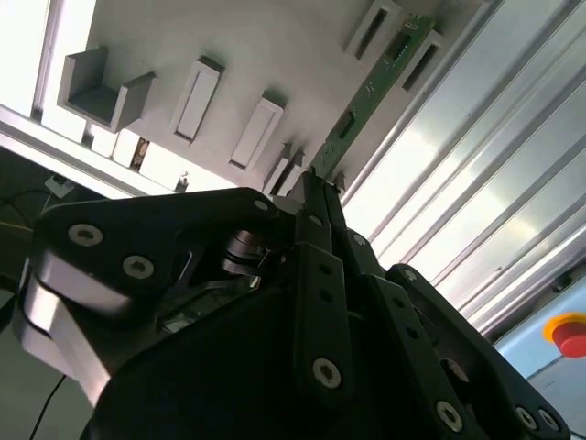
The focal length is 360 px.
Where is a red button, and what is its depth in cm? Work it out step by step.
Position in the image: (569, 336)
Endpoints: (569, 323), (569, 357)
Size in pixels = 357 − 323 = 34 px
Actual size ≈ 2.7 cm
Depth = focal length × actual size / size in pixels = 360 × 2.7 / 34 = 28.6 cm
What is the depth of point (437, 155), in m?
0.27
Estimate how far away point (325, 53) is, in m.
0.23
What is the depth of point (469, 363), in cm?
9.8
